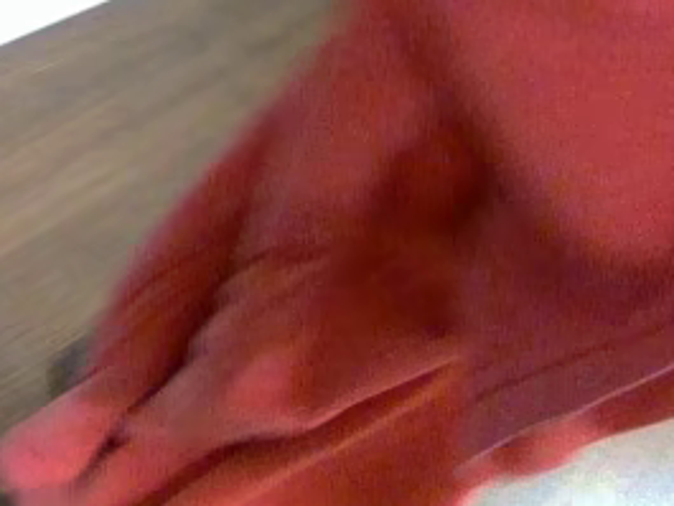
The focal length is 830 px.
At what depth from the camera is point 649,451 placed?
0.56 m

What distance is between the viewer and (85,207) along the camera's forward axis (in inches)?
20.61

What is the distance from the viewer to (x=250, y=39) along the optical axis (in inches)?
26.38

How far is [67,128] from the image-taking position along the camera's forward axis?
55.7 cm

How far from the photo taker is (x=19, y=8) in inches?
22.62

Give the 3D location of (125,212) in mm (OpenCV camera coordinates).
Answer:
(-137, -26, 531)

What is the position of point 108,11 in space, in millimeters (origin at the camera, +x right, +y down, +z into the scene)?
(-177, -186, 637)

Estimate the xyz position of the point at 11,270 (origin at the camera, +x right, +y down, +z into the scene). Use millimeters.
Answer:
(-193, 11, 480)

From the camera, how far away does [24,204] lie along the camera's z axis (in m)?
0.51

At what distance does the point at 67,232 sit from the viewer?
0.51 m

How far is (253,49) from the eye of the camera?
66.5cm

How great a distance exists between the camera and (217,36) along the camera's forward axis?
0.66 meters
